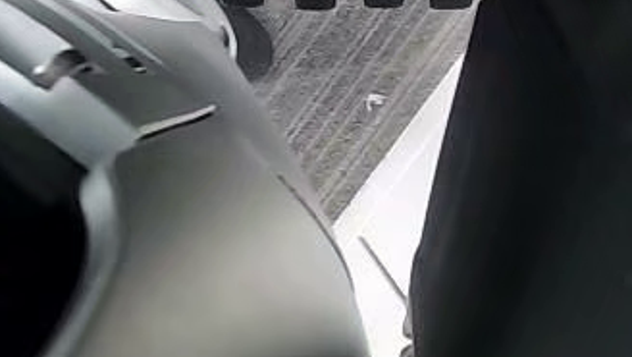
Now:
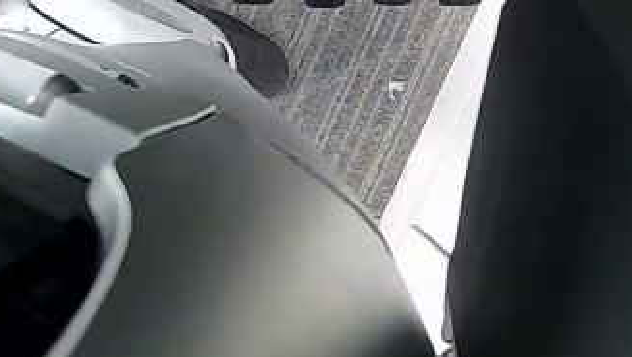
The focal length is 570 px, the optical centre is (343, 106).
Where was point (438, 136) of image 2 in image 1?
[405, 155]
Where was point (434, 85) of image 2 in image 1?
[413, 106]
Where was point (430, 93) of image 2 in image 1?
[407, 113]
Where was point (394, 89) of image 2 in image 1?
[372, 101]
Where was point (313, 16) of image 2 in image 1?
[308, 11]
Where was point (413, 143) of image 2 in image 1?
[380, 159]
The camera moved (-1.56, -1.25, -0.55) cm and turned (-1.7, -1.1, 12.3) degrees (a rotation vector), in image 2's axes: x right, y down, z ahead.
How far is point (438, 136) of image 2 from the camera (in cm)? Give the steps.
Same point in image 1: (405, 155)
Lens distortion: small
With the camera's turn undone = (405, 155) rotated by (1.7, 1.1, -12.3) degrees = (423, 123)
Parallax in x = 423 - 438 = -15 px
Pixels from centre = 423 - 343 = 80 px
Depth = (focal length · move right - pixels from centre · move ahead) / parallax = (570 · (-1.56) - 80 · (-0.55)) / (-15) = (-889.2 - (-44)) / (-15) = -845.2 / (-15) = 56.3 cm
